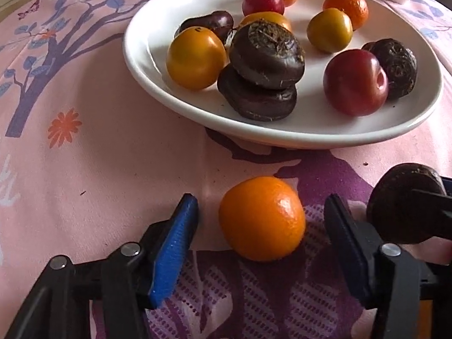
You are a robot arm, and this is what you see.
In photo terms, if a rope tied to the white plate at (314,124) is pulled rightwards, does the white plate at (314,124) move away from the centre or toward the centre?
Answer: Away from the centre.
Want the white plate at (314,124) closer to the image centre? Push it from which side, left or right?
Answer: Right.
